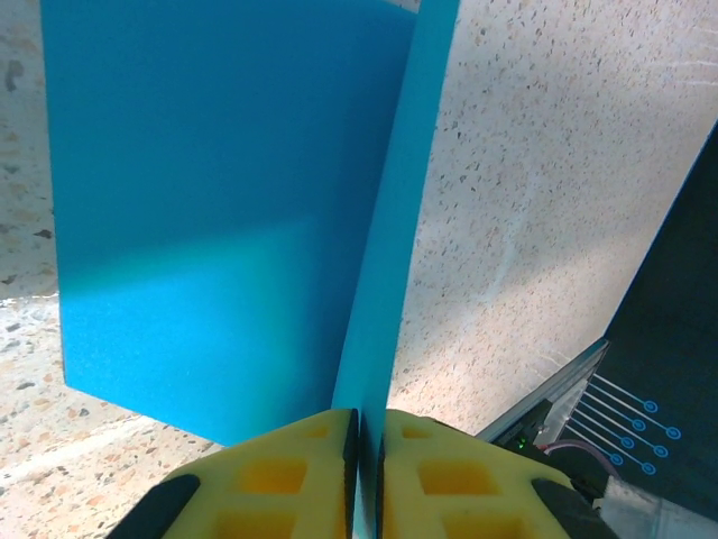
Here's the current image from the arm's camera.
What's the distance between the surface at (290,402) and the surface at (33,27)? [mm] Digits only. 126
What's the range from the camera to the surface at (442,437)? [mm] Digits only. 74
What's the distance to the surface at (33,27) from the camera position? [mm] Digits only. 72
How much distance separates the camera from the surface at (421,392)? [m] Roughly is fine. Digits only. 0.25
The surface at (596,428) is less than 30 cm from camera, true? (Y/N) N
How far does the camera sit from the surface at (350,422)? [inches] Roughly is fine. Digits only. 3
